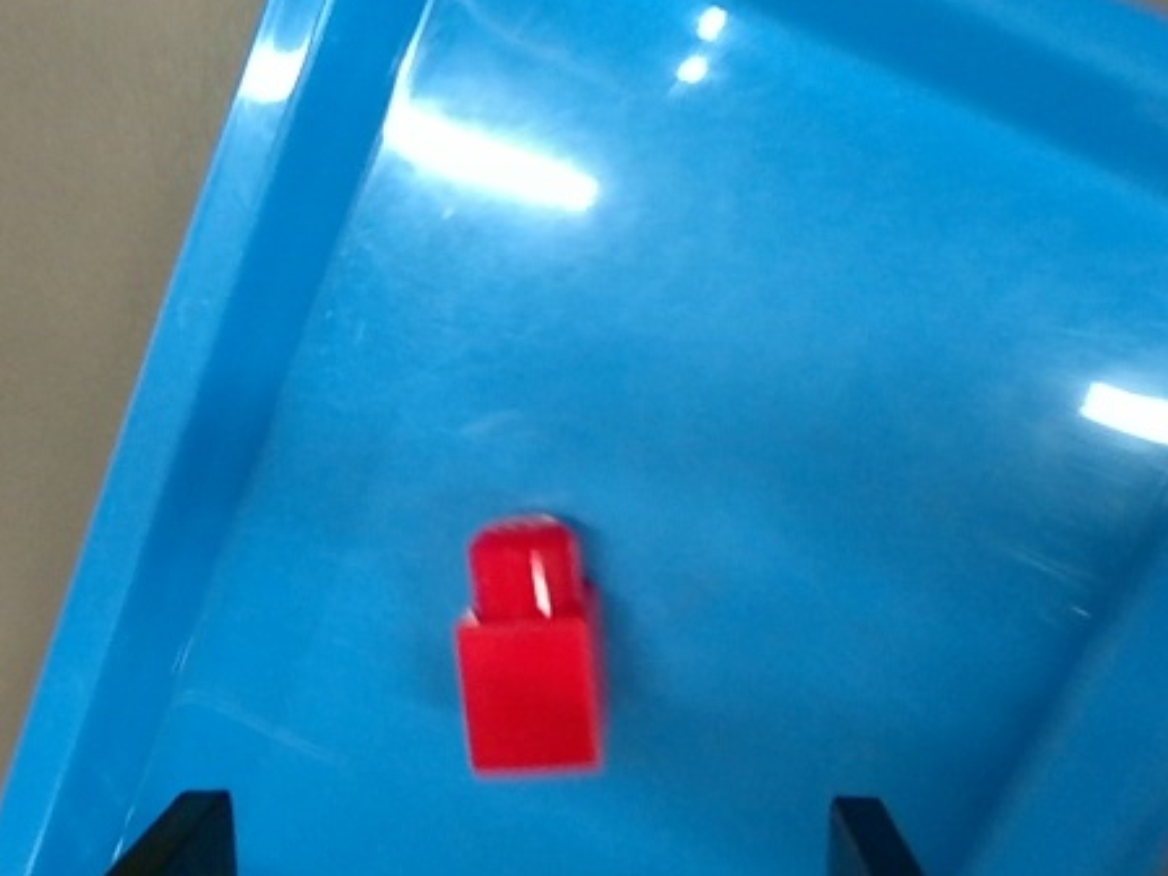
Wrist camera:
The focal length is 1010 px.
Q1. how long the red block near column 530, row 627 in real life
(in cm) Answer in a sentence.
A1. The length of the red block near column 530, row 627 is about 5.9 centimetres.

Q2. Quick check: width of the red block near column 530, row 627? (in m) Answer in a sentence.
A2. A gripper closing on the red block near column 530, row 627 needs an opening of about 0.031 metres.

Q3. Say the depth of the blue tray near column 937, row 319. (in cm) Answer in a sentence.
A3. The blue tray near column 937, row 319 lies at roughly 24.0 centimetres from the camera.

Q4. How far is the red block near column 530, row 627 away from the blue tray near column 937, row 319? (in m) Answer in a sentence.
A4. The estimated distance from the blue tray near column 937, row 319 to the red block near column 530, row 627 is 0.120 metres.

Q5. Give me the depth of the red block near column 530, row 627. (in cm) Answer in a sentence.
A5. The camera is separated from the red block near column 530, row 627 by 22.8 centimetres.

